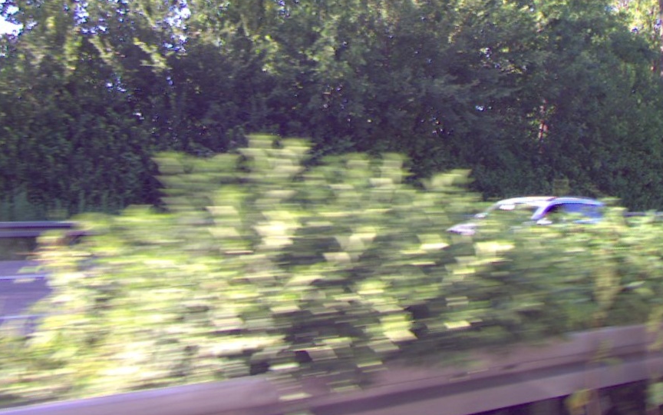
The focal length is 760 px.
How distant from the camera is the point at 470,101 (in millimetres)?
25976

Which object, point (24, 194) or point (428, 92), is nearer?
point (24, 194)

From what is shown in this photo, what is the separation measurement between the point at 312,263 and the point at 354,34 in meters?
22.8

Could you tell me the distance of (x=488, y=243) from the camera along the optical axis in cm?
303

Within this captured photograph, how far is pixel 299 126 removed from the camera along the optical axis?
22193mm

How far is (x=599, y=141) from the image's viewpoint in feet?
102

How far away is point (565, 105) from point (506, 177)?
4113 millimetres

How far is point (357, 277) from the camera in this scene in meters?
3.02

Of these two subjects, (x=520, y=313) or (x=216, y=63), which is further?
(x=216, y=63)

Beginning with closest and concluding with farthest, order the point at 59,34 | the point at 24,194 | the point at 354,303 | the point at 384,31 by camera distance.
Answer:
the point at 354,303, the point at 24,194, the point at 59,34, the point at 384,31

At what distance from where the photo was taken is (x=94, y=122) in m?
18.8

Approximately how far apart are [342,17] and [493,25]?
19.3ft

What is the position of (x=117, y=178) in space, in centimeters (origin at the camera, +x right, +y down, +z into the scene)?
(-551, -71, 1893)

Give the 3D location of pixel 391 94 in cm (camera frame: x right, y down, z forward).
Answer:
(184, -339, 2370)

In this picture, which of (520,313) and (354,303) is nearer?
(354,303)

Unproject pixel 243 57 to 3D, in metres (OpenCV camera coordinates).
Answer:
(-2.61, -4.24, 21.95)

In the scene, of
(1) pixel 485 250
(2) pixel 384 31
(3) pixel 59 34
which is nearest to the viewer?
(1) pixel 485 250

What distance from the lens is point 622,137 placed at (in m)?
32.7

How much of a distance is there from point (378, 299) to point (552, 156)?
91.5 feet

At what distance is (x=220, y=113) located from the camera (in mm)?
20933

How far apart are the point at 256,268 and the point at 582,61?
26601 mm

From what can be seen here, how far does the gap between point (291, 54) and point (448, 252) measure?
65.7ft

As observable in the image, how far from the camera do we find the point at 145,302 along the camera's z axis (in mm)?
10252
